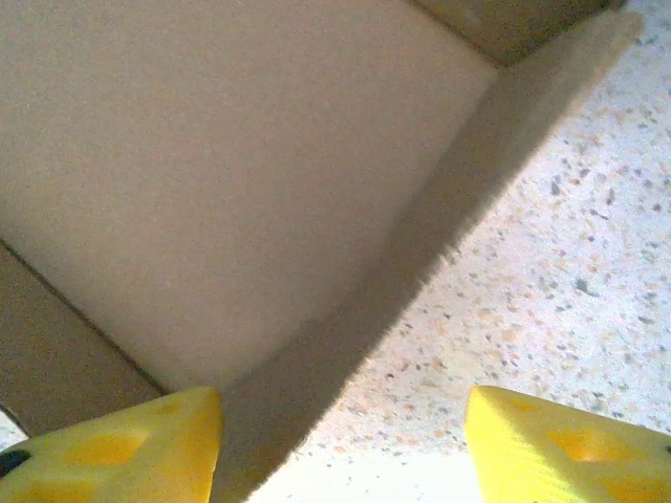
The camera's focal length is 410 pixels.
**Question:** How far is the box at <238, 180> from the end of the gripper fingers, in metres?
**Answer:** 0.086 m.

